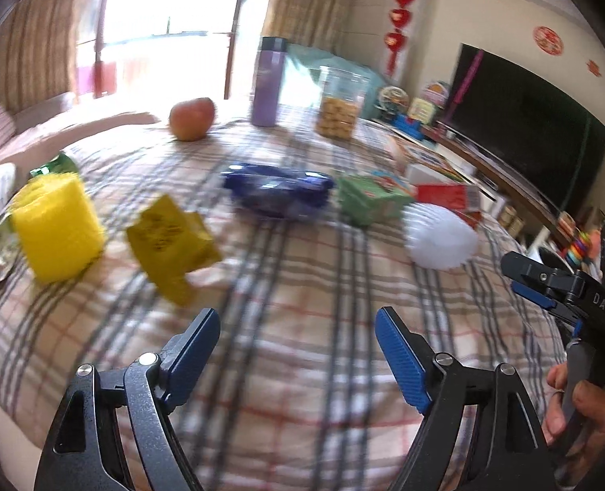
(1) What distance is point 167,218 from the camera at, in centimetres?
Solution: 13.4 cm, roughly.
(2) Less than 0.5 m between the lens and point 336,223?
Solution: yes
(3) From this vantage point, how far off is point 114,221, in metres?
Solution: Estimated at 0.188 m.
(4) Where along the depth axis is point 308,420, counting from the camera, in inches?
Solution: 4.5 in or so.
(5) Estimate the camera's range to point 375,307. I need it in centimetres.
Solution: Maybe 18.1 cm.
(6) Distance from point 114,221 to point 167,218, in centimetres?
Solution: They're about 11.4 cm apart.
